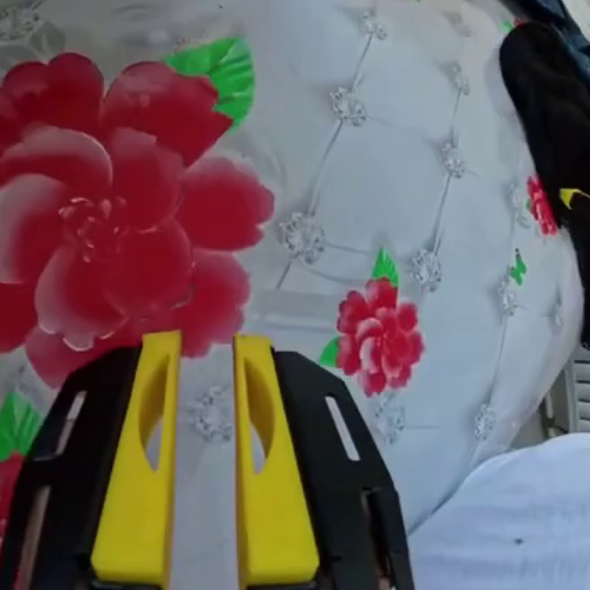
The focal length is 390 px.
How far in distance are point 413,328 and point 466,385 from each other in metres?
0.076

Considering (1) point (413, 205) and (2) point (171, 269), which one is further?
(1) point (413, 205)

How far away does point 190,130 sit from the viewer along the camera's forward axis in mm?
235

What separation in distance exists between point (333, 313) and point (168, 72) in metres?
0.197

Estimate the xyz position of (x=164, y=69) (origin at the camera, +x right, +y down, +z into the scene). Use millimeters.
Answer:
(-82, -156, 234)

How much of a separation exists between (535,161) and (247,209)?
0.417 m

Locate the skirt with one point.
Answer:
[568, 130]

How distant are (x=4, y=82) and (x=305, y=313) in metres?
0.245

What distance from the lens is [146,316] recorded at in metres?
0.207

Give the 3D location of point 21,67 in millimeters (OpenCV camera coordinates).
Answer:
(-165, -154, 186)

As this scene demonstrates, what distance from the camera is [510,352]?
0.346 m

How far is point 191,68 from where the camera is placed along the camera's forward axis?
0.800ft

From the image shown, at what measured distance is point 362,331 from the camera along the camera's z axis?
267mm

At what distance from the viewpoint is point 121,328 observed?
7.88 inches

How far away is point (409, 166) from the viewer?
32.2cm

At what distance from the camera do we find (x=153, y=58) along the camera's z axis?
9.12 inches
